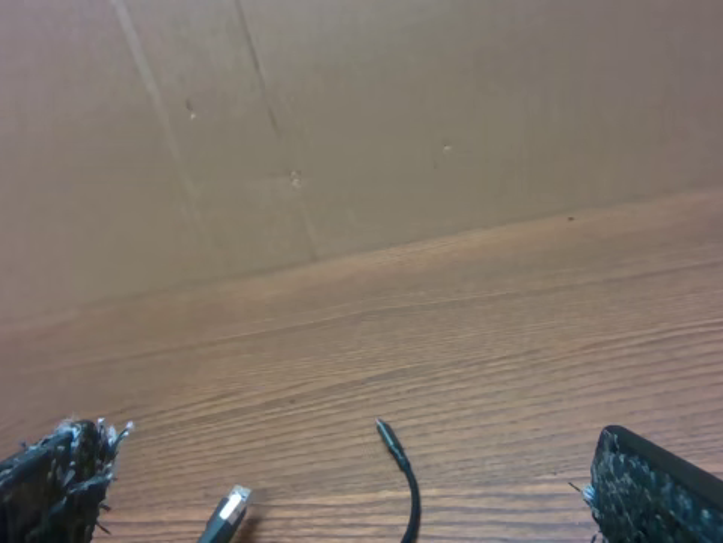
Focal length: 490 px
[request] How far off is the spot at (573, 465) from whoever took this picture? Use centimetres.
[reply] 29
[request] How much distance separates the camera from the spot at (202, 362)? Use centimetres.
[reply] 50
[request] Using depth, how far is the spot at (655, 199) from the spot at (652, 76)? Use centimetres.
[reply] 13
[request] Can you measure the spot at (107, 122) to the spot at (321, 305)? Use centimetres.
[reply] 36
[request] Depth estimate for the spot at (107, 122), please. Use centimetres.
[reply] 61
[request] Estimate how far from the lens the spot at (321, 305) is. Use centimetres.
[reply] 54
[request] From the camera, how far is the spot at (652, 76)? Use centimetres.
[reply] 52
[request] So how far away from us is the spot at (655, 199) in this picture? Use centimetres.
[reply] 55
